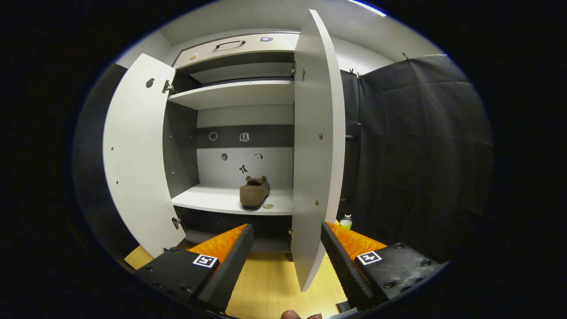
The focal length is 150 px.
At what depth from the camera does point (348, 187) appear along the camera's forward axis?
1116mm

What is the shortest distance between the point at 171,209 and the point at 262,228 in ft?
1.316

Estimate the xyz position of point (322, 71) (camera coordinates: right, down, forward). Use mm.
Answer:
(49, -136, 144)

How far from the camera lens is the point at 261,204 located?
476 mm

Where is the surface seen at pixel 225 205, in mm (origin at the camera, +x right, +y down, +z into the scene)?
(-206, 168, 445)

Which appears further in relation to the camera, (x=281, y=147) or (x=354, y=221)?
(x=354, y=221)

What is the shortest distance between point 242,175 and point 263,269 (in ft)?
1.716

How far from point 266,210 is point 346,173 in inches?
34.55

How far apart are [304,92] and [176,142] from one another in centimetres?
52.9

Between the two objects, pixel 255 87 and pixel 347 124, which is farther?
pixel 347 124

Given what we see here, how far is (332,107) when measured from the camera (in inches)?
5.25

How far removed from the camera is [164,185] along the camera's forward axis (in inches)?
14.07

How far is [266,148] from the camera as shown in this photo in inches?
26.92

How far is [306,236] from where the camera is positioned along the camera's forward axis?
0.774 feet

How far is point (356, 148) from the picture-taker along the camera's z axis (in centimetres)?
107.1

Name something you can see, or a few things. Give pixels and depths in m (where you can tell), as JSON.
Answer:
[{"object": "black cloth wall", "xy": [421, 155]}, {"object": "small bottle", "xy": [345, 220], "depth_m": 0.607}, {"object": "handle", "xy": [231, 43]}]

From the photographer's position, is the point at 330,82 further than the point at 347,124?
No

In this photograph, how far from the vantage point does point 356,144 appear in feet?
3.494
